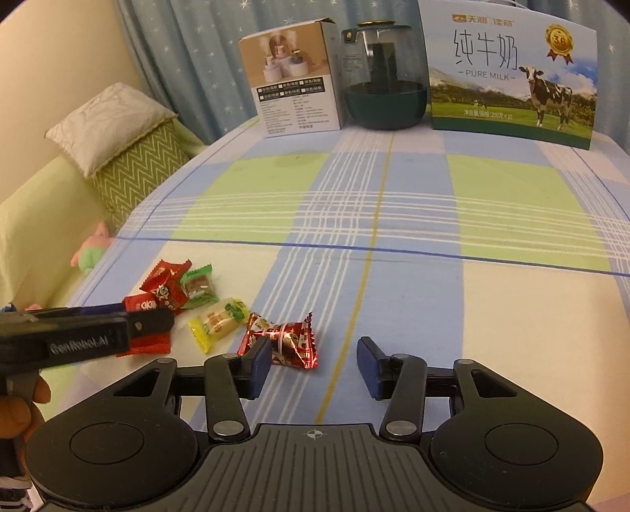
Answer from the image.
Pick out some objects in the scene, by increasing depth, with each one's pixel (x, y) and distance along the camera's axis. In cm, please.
- red candy wrapper: [293, 344], 16.3 cm
- red candy wrapper: [159, 344], 19.1 cm
- yellow wrapped candy: [222, 318], 20.1 cm
- red candy wrapper: [145, 301], 20.5 cm
- green wrapped candy: [197, 284], 22.5 cm
- dark green humidifier: [384, 89], 35.5 cm
- brown white cardboard box: [293, 72], 37.2 cm
- white pillow: [93, 134], 77.2 cm
- pink plush toy: [91, 251], 87.6 cm
- green patterned pillow: [123, 183], 89.0 cm

